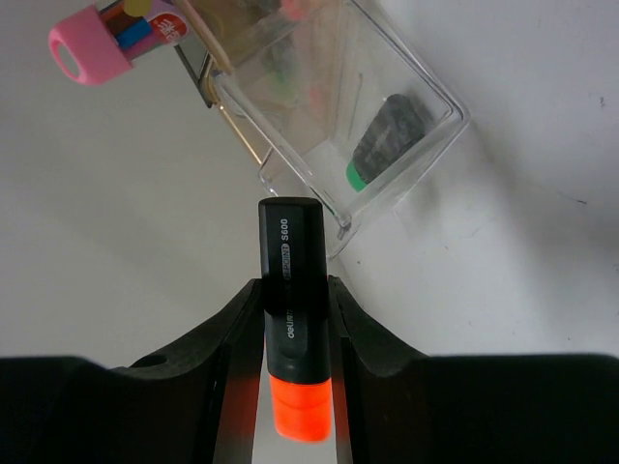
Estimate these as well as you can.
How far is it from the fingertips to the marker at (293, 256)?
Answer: 0.6 inches
